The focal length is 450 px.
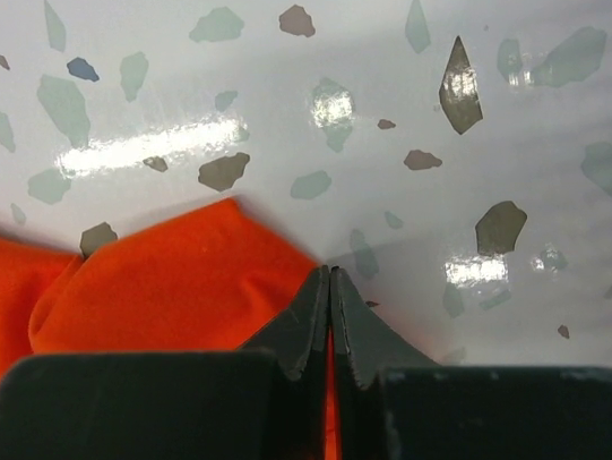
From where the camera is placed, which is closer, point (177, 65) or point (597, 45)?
point (597, 45)

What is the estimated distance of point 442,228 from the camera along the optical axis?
140 millimetres

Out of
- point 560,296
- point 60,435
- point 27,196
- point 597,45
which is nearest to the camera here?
point 60,435

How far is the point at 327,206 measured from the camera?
146mm

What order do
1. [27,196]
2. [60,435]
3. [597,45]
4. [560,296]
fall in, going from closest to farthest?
[60,435] → [597,45] → [560,296] → [27,196]

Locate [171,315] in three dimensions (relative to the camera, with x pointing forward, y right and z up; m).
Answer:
(0.151, -0.045, -0.028)

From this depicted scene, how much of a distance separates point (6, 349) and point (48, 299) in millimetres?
24

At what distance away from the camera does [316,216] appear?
0.484ft

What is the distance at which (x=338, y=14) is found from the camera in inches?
5.09

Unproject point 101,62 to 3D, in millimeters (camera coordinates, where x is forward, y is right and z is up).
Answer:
(147, -66, 54)

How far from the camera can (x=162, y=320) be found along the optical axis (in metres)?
0.151

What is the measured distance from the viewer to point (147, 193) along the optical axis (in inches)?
6.16

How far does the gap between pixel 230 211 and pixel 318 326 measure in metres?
0.066

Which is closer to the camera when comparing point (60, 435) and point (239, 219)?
point (60, 435)

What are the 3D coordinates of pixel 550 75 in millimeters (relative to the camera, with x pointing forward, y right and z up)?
(123, 70, 45)

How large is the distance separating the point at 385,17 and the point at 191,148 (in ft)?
0.241

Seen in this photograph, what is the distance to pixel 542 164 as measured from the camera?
129 millimetres

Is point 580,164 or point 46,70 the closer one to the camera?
point 580,164

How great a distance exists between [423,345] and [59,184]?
0.460ft

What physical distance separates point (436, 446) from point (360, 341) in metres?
0.056

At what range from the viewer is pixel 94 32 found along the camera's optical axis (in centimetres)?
14.5

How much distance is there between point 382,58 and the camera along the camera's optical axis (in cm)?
13.0

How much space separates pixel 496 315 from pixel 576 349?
0.097 ft
